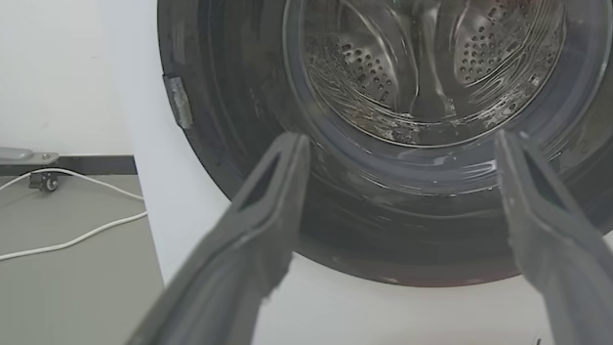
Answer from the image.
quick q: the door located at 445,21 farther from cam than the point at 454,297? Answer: no
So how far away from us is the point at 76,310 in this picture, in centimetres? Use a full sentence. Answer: The camera is separated from the point at 76,310 by 89.0 centimetres.
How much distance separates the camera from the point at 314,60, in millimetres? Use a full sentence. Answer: From the viewpoint of this photo, the point at 314,60 is 474 millimetres away.
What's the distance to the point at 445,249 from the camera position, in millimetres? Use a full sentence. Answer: Looking through the camera, the point at 445,249 is about 491 millimetres away.
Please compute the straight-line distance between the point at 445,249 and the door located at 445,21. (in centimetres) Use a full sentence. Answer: The door located at 445,21 lies at a distance from the point at 445,249 of about 23.3 centimetres.
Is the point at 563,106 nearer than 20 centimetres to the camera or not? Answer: no
